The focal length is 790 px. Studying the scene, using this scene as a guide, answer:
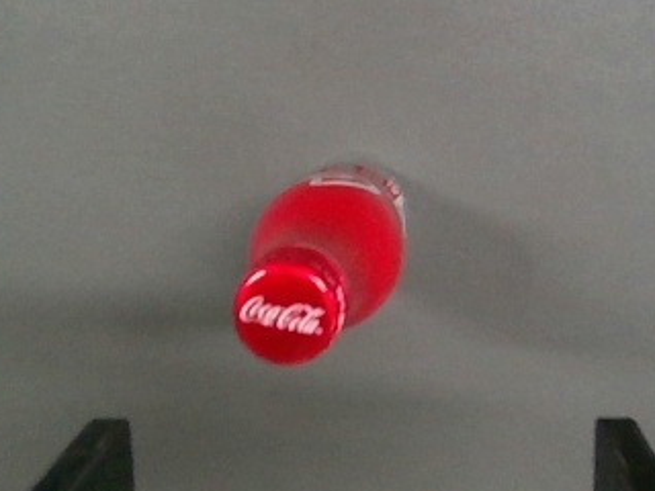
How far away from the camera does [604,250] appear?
36.4 centimetres

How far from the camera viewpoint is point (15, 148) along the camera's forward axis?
388mm

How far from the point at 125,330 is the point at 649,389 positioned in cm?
25.4

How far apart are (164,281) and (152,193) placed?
0.140 feet

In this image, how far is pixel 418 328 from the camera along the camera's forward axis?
0.381 meters

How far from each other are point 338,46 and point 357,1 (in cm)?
2.3

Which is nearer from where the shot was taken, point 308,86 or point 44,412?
point 308,86

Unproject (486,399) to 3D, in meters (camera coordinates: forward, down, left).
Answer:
(0.383, 0.074, -0.077)

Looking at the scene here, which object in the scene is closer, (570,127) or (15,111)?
(570,127)

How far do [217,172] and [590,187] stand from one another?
176mm

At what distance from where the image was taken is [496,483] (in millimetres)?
390

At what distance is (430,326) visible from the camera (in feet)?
1.247

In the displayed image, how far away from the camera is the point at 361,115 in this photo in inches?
14.44

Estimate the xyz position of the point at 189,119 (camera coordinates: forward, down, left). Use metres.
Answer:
(0.376, -0.060, 0.065)

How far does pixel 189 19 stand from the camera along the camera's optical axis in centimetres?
36.8

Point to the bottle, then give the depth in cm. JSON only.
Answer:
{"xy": [320, 266], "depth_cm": 19.8}

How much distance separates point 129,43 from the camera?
374 millimetres

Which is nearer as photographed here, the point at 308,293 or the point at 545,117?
the point at 308,293
